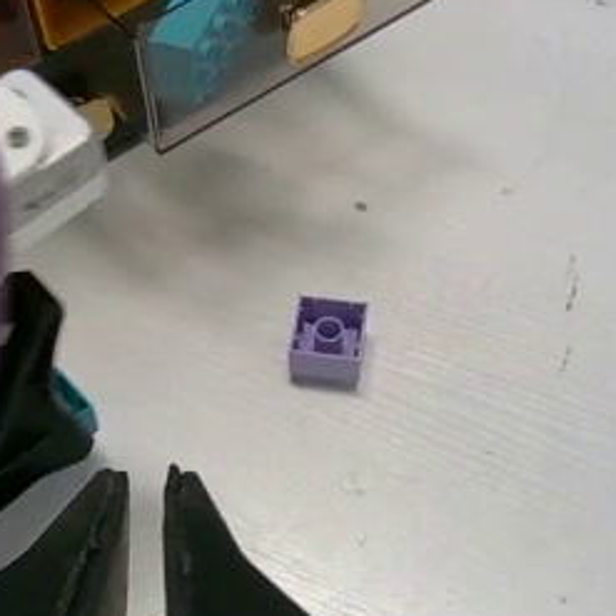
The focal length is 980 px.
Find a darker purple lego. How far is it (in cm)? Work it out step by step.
Location: (327, 335)
Endpoints: (323, 382), (332, 300)
Size in the image = sqrt((332 - 323)^2 + (382 - 300)^2) = 82 px
Physical size: about 3.8 cm
Distance from the camera = focal length * physical size / size in the image = 980 * 3.8 / 82 = 45.4 cm
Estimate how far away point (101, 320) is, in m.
0.476
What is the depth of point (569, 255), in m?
0.469
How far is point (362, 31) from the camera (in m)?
0.422
